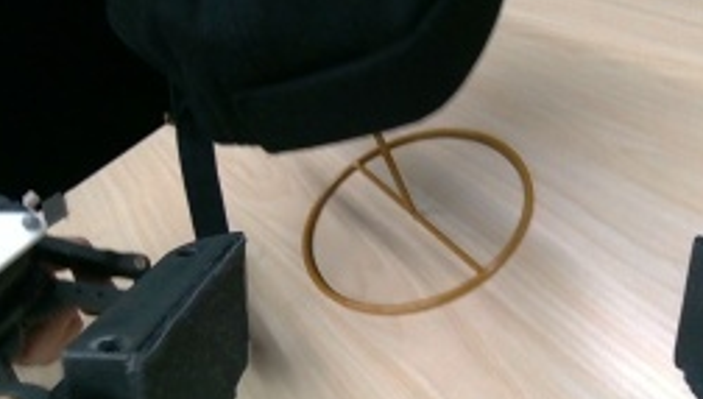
Input: Range to the surface at (34, 330), in cm? Leave out the unit.
Output: 33
Input: Determine whether the surface at (319, 205) or the surface at (327, 355) is closer to the camera.
Output: surface at (327, 355)
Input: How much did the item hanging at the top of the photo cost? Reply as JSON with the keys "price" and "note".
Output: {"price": null, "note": "The photo can't show what it cost."}
Input: Can you see whether the surface at (188, 325) or the cap at (302, 1) is farther from the camera?
Output: cap at (302, 1)
Input: The surface at (71, 149) or the surface at (631, 227), farther from camera?
Output: surface at (71, 149)
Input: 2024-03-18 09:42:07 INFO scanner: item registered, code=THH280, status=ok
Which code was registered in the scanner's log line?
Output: THH280
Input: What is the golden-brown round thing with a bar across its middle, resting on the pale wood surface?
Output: The ring base of a stand
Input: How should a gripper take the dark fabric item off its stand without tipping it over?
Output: Grip the fabric gently and lift straight up
